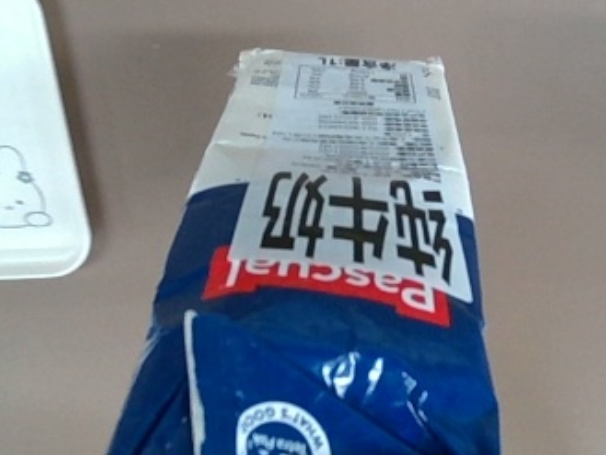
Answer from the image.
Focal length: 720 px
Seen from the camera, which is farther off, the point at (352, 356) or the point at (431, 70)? the point at (431, 70)
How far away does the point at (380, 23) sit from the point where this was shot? approx. 17.6 in
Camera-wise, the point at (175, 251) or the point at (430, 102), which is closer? the point at (175, 251)
